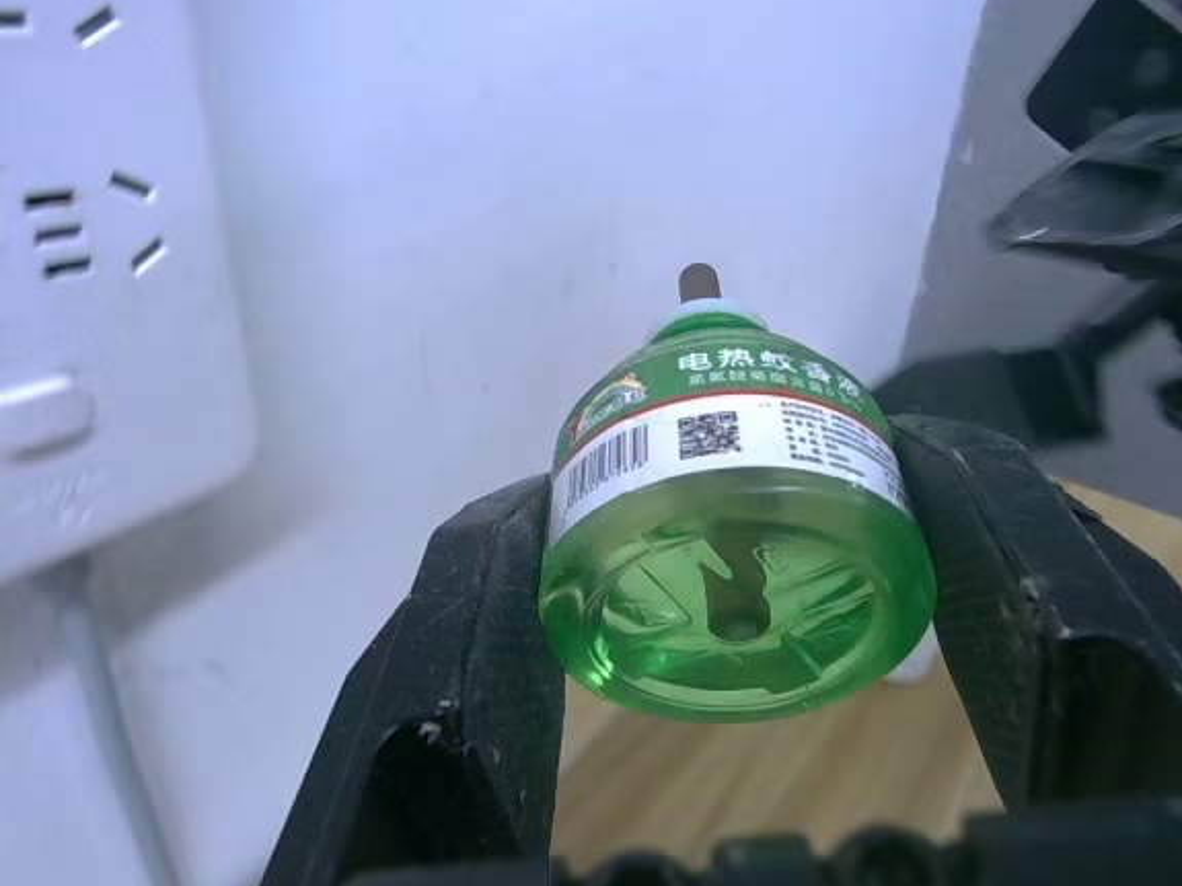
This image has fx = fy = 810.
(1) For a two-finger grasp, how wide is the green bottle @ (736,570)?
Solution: Best guess: 4.8 cm.
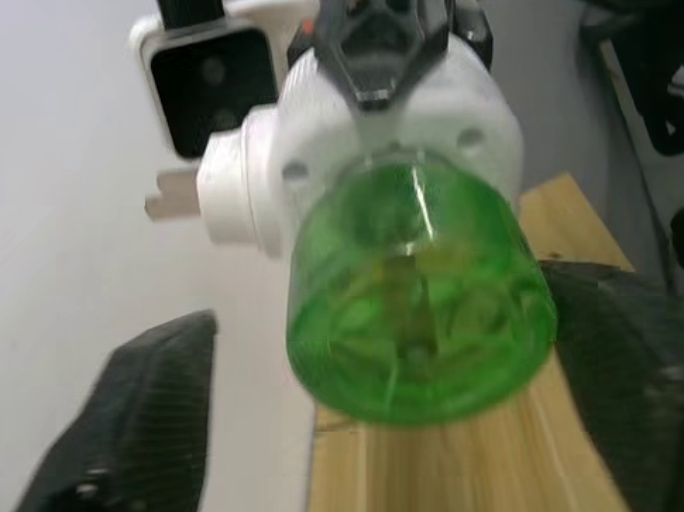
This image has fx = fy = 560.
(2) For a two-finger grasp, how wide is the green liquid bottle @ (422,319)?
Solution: Best guess: 4.5 cm.
